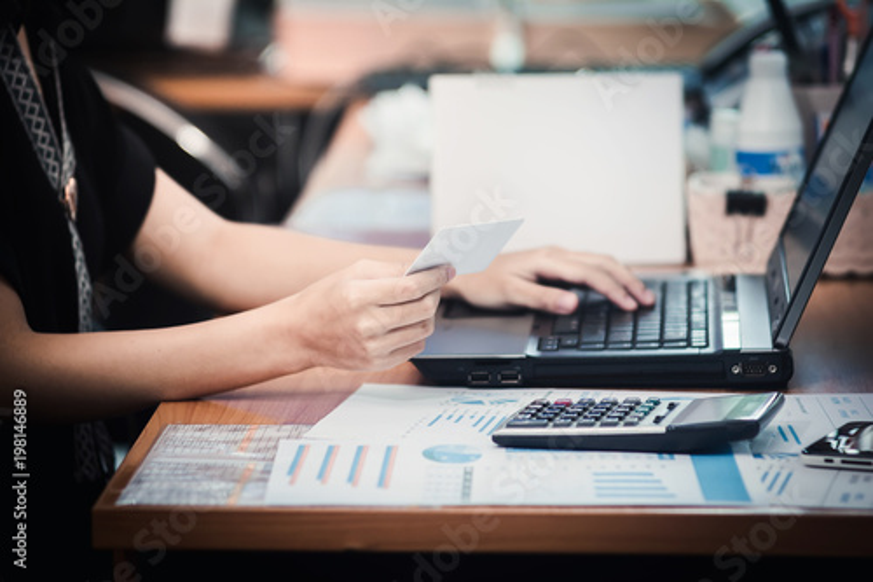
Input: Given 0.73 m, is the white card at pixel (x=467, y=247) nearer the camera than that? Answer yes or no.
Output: No
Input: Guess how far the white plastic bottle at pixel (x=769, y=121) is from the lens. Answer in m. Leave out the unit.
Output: 1.51
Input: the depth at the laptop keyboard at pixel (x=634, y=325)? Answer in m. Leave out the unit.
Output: 1.26
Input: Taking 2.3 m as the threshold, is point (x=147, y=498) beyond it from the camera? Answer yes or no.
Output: No
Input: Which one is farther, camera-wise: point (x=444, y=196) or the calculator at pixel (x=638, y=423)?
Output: point (x=444, y=196)
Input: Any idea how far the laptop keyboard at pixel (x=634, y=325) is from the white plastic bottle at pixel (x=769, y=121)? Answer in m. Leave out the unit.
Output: 0.33
